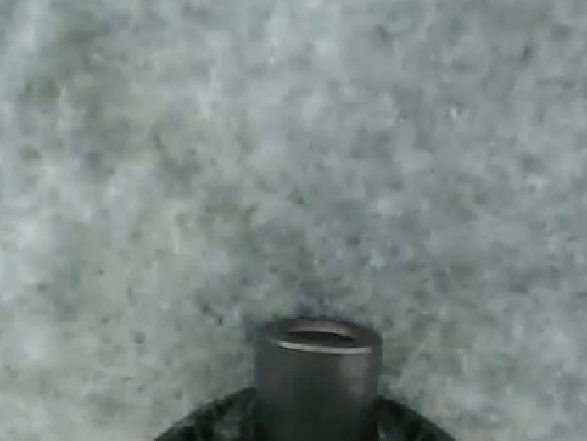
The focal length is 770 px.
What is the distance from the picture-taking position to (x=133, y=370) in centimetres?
11.8

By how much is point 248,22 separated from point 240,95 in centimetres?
1.0

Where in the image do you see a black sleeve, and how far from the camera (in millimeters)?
[313, 387], 105 millimeters

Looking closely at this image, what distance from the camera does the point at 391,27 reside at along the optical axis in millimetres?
111

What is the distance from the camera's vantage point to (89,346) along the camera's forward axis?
11.8 centimetres

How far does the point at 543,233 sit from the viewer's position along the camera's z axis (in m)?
0.113

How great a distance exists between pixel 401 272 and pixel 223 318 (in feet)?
0.092

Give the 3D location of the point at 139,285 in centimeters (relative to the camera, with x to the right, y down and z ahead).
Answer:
(-2.3, 1.0, 11.7)

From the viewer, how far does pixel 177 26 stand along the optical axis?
0.112m

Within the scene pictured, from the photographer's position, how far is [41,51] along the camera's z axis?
0.373 feet

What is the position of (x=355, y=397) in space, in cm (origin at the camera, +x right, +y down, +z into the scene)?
(0.9, 2.5, 10.6)

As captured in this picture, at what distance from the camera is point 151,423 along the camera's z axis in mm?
119

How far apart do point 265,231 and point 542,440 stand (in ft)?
0.178

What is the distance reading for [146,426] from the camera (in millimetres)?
119

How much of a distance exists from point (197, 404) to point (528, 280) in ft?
0.178
